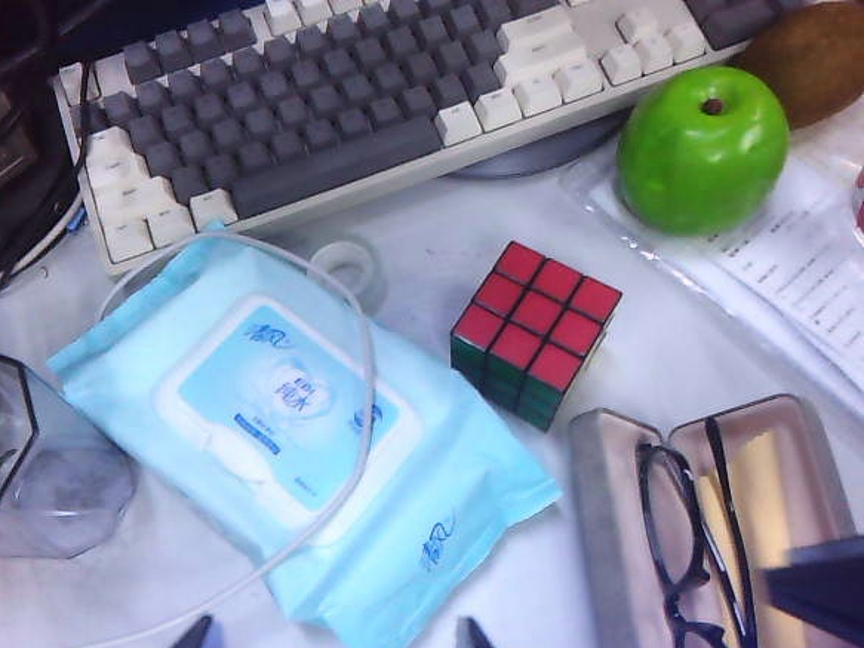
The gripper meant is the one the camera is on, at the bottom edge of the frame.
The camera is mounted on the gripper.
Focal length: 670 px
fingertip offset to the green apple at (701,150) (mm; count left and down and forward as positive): -145, -12, +256
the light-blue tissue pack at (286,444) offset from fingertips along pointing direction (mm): 180
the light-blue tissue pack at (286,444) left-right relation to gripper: left
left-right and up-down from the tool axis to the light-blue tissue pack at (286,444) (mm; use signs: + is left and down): +44, +101
